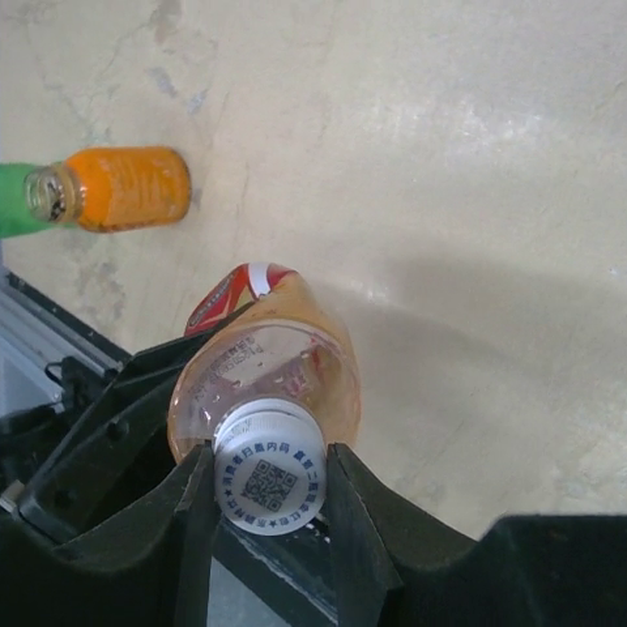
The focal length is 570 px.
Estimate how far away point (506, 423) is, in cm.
32.9
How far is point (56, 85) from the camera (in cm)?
54.4
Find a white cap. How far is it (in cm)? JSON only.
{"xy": [268, 443], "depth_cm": 13.6}
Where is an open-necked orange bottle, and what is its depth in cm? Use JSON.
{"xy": [118, 188], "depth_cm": 40.1}
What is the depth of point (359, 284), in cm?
37.2
